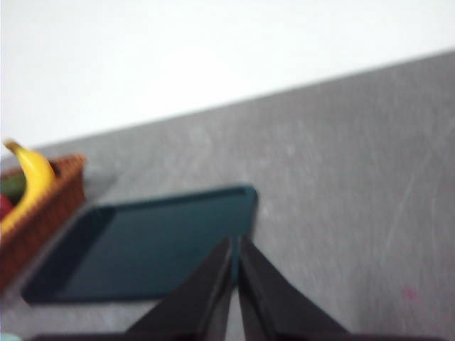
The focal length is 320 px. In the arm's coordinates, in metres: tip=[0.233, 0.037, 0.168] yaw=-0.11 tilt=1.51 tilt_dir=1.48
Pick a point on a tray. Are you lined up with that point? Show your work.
Tray: pixel (150, 249)
Going straight down, the gripper lands: below the image
Offset right in the image ~ -0.140 m
Offset up in the image ~ 0.197 m
Image right, in the arm's axes = (cos(yaw), sin(yaw)) = (cos(-0.11), sin(-0.11)) = (0.994, -0.110)
Image up, in the arm's axes = (-sin(yaw), cos(yaw)) = (0.110, 0.994)
Move = offset right * image right + offset up * image up = -0.140 * (0.994, -0.110) + 0.197 * (0.110, 0.994) = (-0.117, 0.211) m
New position = tip + move = (0.233, 0.037) + (-0.117, 0.211) = (0.116, 0.248) m
Distance to move = sqrt((-0.117)**2 + 0.211**2) = 0.241 m
Lined up (within 0.02 m)? 0.241 >= 0.02, so no
